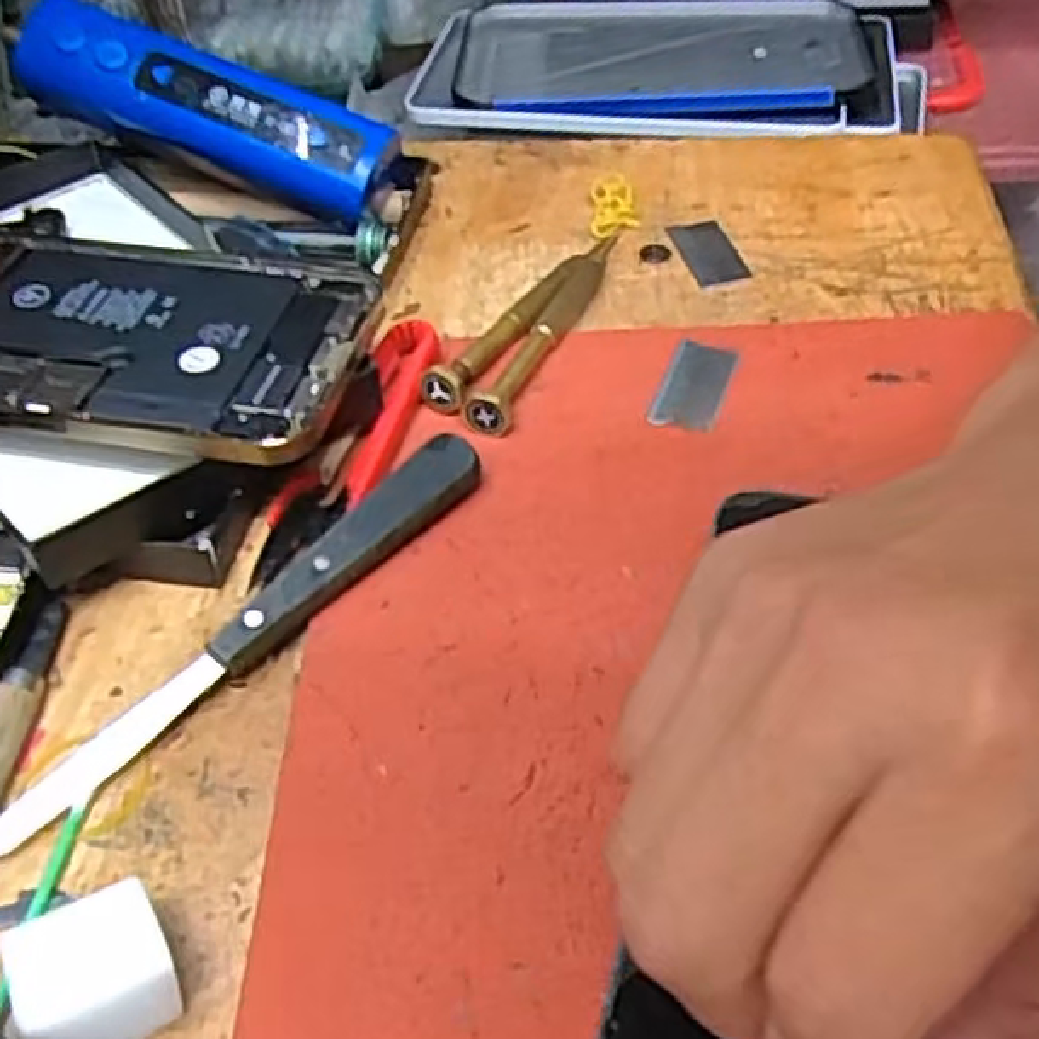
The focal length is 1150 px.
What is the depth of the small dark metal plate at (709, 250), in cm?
40.0
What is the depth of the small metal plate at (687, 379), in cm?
33.6
